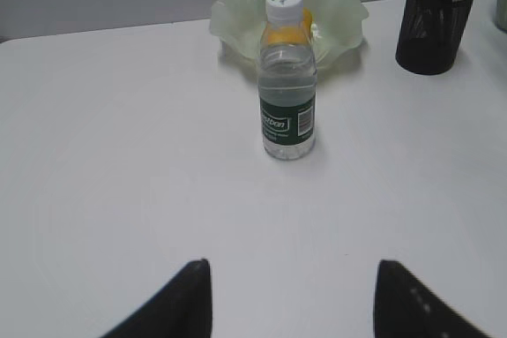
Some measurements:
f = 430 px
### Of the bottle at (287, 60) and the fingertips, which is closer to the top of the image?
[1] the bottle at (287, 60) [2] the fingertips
1

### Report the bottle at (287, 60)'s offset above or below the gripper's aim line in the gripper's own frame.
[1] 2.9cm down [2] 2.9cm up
2

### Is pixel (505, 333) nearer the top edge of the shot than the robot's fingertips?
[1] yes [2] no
2

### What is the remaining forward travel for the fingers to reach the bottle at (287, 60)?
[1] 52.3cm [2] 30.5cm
2

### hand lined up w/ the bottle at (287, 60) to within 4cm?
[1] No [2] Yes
2

